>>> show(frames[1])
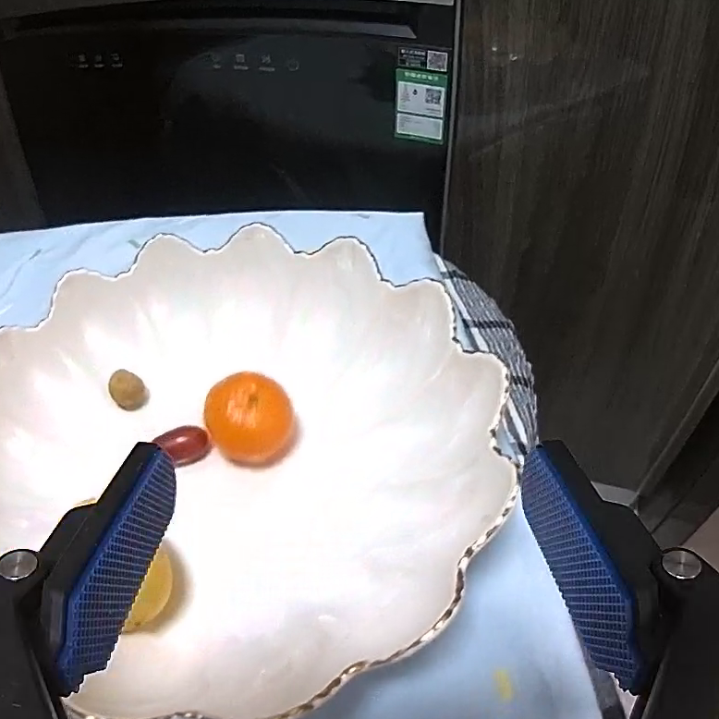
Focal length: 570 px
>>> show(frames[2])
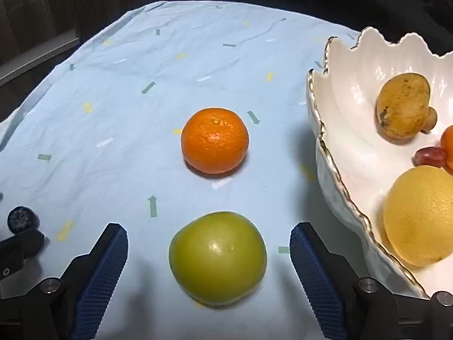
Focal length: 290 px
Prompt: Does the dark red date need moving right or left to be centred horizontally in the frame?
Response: left

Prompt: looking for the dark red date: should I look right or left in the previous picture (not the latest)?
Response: left

